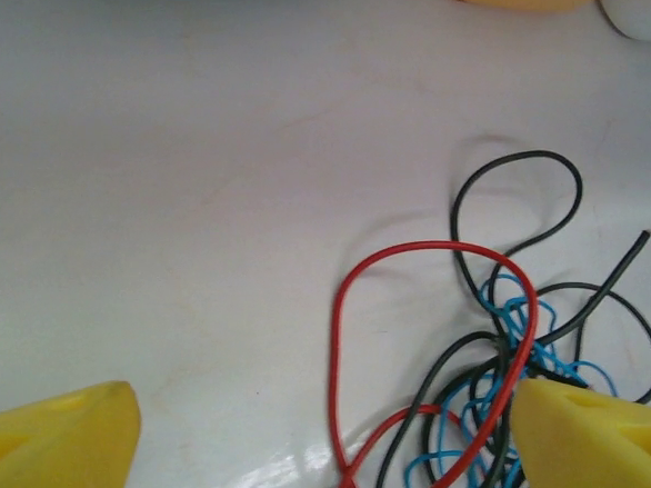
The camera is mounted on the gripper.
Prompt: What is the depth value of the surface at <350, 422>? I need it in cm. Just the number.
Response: 16

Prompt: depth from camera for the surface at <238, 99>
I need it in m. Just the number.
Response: 0.15

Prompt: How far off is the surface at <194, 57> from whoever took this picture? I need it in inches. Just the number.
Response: 6

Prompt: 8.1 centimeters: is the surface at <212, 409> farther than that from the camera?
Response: yes

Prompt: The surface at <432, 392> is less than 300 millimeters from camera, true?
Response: yes

